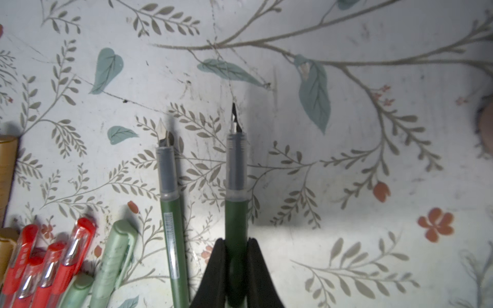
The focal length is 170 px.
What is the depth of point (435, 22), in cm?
7.9
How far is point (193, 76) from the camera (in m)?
0.102
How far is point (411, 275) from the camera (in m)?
0.096
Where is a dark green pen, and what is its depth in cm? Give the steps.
Position in the image: (237, 262)
Edge pixels: (225, 204), (247, 205)
Size in the image = sqrt((247 - 225)**2 + (205 - 204)**2) = 22 px
True size ~ 1.1 cm
Distance = focal length * true size / size in the image = 170 * 1.1 / 22 = 8.5 cm
